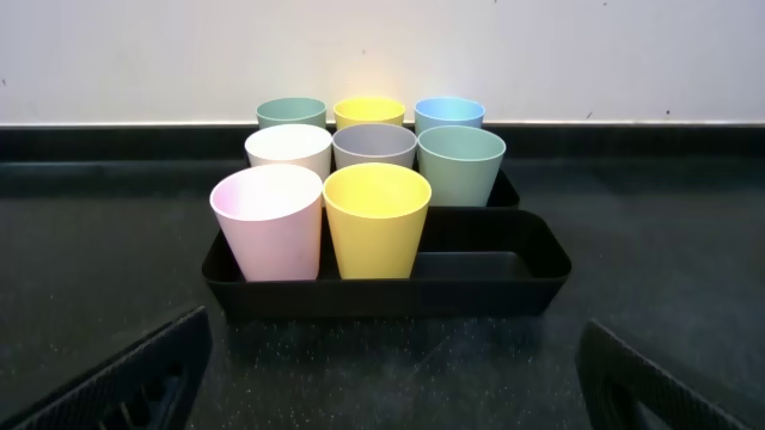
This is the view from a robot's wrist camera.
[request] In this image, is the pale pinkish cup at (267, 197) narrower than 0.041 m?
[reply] No
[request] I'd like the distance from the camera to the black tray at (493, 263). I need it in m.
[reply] Approximately 0.333 m
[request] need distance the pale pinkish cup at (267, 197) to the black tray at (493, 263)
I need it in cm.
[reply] Approximately 19.5 cm
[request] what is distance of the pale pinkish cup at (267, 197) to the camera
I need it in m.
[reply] Approximately 0.294 m
